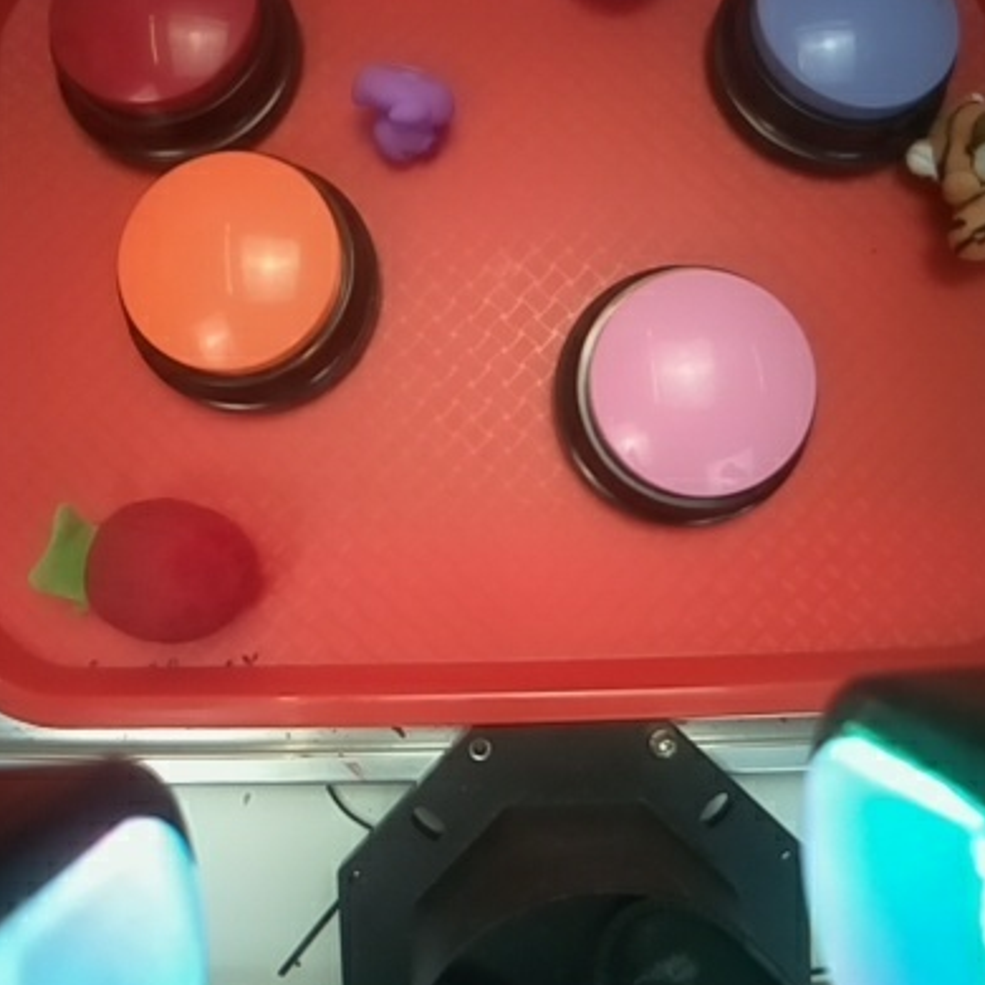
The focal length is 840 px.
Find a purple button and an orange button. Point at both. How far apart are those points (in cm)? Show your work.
Purple button: pixel (849, 26), depth ~ 26.2 cm
Orange button: pixel (236, 268), depth ~ 25.1 cm
Offset across the image ~ 21.2 cm
Depth offset = 26.2 - 25.1 = 1.1 cm
Total distance = sqrt(offset across the image**2 + depth offset**2) = sqrt(21.2**2 + 1.1**2) = 21.2 cm
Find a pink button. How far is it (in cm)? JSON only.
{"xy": [695, 385], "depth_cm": 25.3}
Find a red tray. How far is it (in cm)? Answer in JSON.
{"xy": [506, 625], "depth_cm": 28.3}
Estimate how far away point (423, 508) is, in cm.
28.4
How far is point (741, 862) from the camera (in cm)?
25.9
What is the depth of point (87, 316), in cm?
28.5
